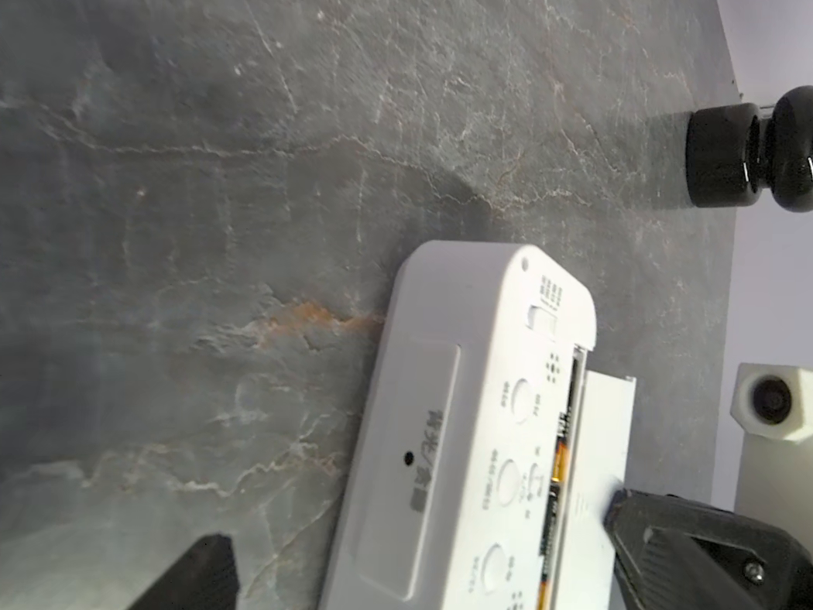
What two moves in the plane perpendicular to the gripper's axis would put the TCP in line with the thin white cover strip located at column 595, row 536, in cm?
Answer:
Right by 6.0 cm, down by 7.9 cm
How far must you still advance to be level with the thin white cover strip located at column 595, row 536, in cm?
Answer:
6.6 cm
